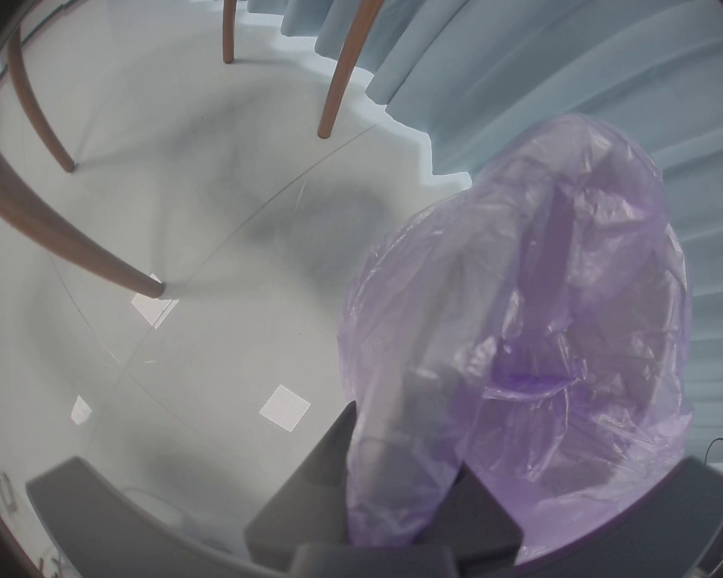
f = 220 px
Pixel (395, 152) closer than 19 centimetres to the lens?
Answer:
no
How long would a straight line from pixel (342, 177) to pixel (221, 201) be?
Answer:
about 22.9 centimetres
How far does pixel (221, 201) lie from the point of view of this shot?
Answer:
about 32.8 centimetres
From this vantage point, how far off is pixel (257, 140)?
Answer:
about 36.1 centimetres
Who's closer to the camera, pixel (342, 177) or pixel (195, 432)?
Answer:
pixel (195, 432)
What's the z-distance of pixel (350, 221) from the camera?
Answer:
about 41.0 centimetres
Pixel (466, 113) from pixel (257, 140), distance?
Answer:
about 43.9 centimetres
what is distance of pixel (466, 113) to the camera
Answer:
about 37.5 centimetres
